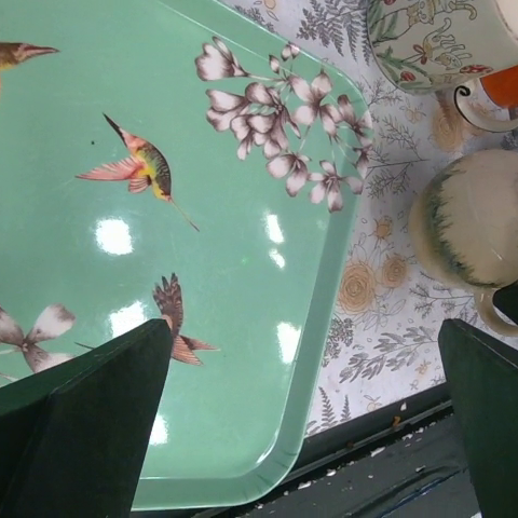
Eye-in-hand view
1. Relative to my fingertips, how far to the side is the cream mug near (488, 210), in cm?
11.6 to the right
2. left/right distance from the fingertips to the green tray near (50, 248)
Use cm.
14.2 to the left
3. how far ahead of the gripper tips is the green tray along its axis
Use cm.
8.6
